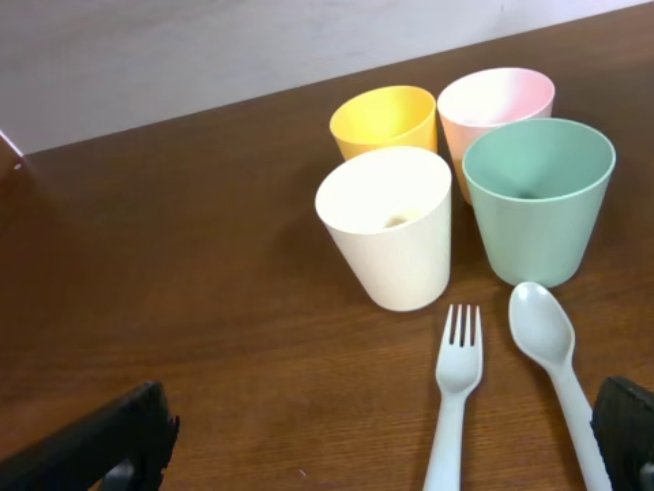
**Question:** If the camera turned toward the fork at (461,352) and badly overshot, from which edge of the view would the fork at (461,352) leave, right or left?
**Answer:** left

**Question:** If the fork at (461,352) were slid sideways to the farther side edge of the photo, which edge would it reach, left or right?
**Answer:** left

